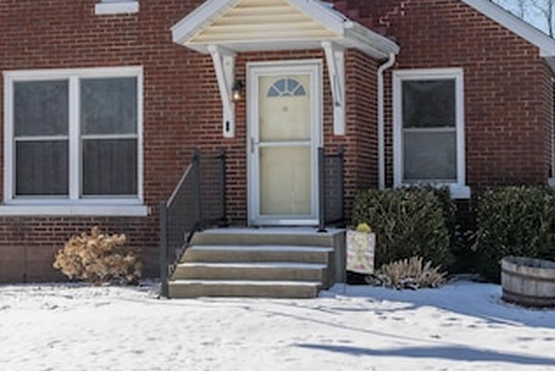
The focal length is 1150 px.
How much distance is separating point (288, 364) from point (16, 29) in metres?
8.58

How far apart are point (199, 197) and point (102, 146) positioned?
2.15 meters

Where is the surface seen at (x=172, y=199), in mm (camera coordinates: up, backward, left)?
(-170, -13695, 1249)

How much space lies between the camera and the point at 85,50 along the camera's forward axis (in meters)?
16.0

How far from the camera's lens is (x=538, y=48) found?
15571 millimetres

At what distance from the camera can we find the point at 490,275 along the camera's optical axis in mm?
15023

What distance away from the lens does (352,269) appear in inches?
553

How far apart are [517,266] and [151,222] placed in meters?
5.25

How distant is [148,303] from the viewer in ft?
42.3

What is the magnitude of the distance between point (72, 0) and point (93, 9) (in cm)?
35

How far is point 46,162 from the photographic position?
16331mm

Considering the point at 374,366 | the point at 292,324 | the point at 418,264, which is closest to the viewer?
the point at 374,366

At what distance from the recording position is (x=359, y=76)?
15187 mm

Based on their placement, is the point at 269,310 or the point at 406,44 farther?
the point at 406,44

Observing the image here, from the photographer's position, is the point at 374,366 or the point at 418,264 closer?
the point at 374,366

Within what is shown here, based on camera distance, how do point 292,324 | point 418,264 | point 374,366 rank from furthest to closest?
point 418,264
point 292,324
point 374,366

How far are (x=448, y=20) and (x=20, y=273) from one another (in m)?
6.98

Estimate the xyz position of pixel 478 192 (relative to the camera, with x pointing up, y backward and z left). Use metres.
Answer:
(-0.09, -15.82, -2.70)

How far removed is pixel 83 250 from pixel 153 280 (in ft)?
3.89

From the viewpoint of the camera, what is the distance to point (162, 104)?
1580 centimetres

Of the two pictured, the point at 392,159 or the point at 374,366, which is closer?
the point at 374,366

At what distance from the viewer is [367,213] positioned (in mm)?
14531

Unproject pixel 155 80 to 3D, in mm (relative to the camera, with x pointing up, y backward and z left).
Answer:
(1464, -15835, 1696)
